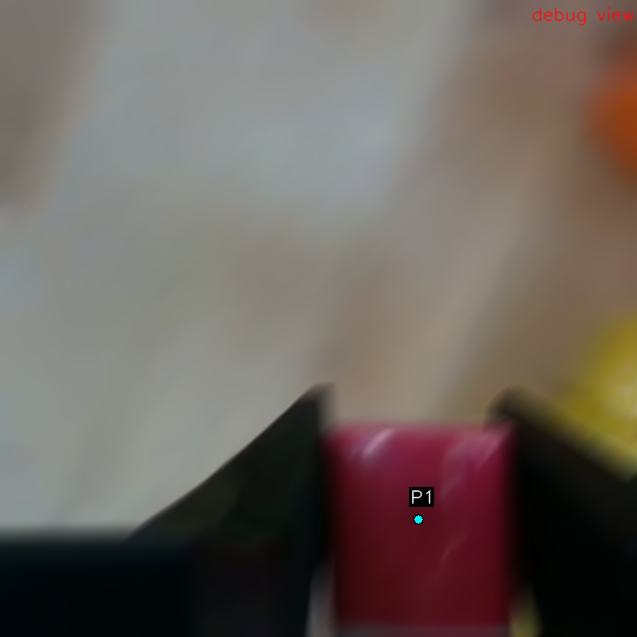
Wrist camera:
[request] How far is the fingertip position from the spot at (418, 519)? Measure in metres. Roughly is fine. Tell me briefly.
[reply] 0.03 m away.
